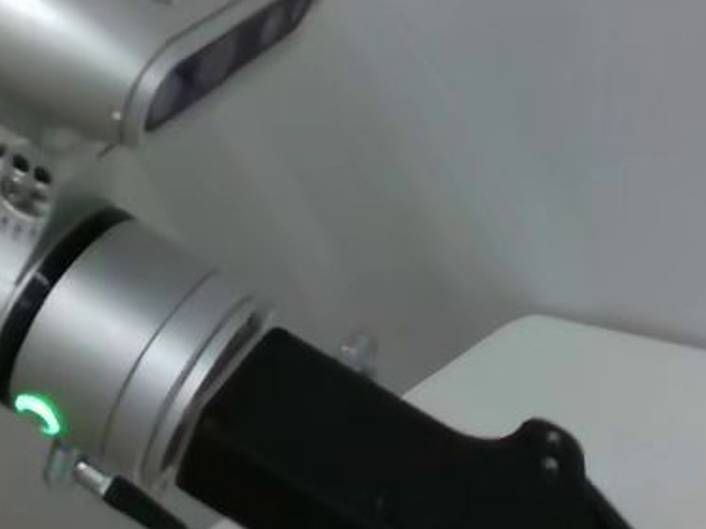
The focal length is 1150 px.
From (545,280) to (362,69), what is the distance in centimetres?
20.4

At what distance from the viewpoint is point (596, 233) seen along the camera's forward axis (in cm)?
74.9

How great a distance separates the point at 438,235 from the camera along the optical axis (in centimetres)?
91.0

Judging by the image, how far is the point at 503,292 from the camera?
0.89 meters

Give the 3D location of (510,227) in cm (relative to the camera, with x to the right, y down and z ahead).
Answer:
(11.4, -2.7, 82.7)

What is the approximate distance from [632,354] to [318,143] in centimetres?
33.9

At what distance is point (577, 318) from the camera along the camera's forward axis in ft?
2.71

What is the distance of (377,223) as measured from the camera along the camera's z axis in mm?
972

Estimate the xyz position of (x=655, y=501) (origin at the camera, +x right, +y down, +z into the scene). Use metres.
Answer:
(0.155, 0.121, 0.598)

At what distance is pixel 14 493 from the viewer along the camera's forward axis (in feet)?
5.01

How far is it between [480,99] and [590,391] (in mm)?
203

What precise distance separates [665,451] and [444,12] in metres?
0.30

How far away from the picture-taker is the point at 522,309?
2.880ft

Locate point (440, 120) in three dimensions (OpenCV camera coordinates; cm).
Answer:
(6.2, -10.2, 81.3)

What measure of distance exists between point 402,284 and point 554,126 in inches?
12.35

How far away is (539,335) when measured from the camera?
0.82 metres

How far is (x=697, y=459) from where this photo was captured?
61.6 cm

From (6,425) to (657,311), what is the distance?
0.99 m
